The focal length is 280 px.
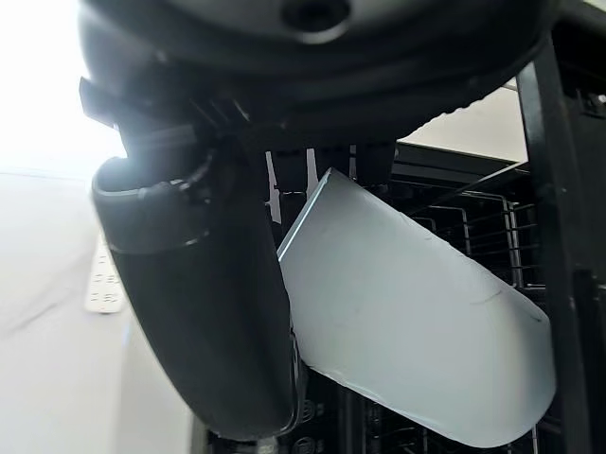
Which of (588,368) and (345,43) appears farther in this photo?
(588,368)

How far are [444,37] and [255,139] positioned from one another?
0.133 feet

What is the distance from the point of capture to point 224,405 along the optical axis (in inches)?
3.06

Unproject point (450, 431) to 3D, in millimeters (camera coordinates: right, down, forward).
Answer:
(61, 80, 116)

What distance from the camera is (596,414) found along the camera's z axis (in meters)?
0.101

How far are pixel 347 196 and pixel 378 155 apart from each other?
0.091ft

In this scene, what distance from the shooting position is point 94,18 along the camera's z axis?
4.3cm

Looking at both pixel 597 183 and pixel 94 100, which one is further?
pixel 597 183

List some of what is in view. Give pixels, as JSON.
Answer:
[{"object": "cup", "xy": [417, 322]}]

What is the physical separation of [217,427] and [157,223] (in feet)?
0.206

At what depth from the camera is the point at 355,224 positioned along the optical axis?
10.3 centimetres

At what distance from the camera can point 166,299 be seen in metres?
0.064

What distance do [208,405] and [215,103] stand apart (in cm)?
7.6

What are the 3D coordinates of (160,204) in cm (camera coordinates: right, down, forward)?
(-2.8, -0.6, 5.6)

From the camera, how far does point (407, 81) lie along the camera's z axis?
52 millimetres

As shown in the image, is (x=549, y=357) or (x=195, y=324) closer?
(x=195, y=324)

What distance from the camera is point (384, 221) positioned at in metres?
0.105

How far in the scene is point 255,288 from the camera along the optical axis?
0.071m
